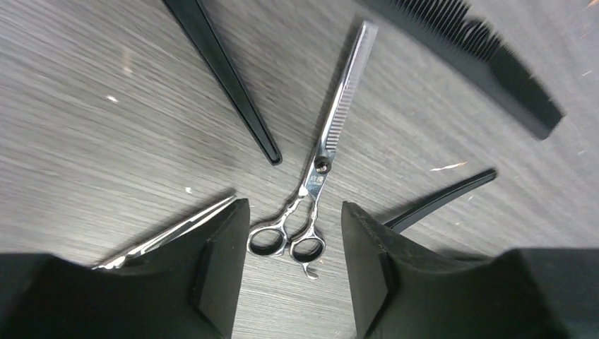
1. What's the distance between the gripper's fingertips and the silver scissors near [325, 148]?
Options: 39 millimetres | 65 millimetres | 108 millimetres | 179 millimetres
39 millimetres
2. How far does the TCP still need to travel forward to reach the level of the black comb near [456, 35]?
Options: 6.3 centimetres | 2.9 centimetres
6.3 centimetres
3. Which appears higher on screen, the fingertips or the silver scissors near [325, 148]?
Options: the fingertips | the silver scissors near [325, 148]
the silver scissors near [325, 148]
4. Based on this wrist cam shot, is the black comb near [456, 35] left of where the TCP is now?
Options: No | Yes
No
